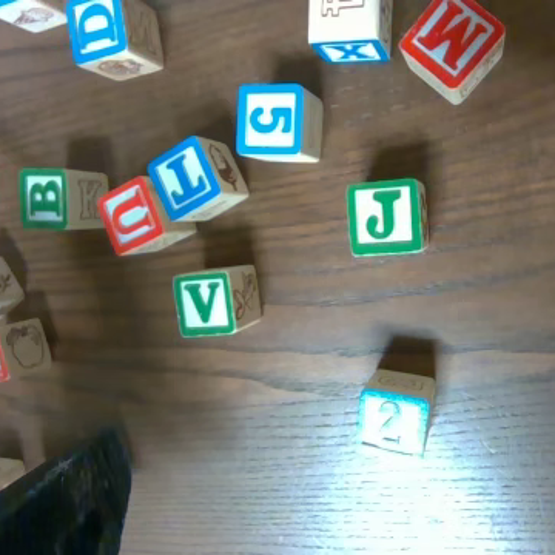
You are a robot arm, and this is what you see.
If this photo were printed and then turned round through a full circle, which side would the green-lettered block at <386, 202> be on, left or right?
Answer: right
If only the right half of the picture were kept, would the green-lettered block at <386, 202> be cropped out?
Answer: no
